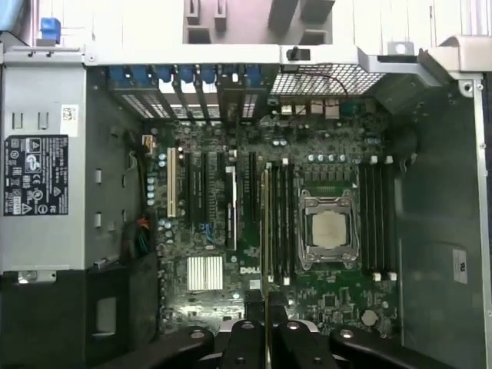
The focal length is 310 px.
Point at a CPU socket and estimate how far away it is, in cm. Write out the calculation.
Location: (328, 230)
Opposite edges: (328, 197), (328, 261)
Size in pixels = 261 - 197 = 64 px
Physical size ≈ 8.2 cm
Distance from the camera = focal length × physical size / size in pixels = 310 × 8.2 / 64 = 39.7 cm
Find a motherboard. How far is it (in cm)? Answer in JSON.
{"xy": [207, 230], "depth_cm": 37.4}
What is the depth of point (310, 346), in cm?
9.8
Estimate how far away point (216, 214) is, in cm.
38.8
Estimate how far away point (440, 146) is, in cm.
31.3
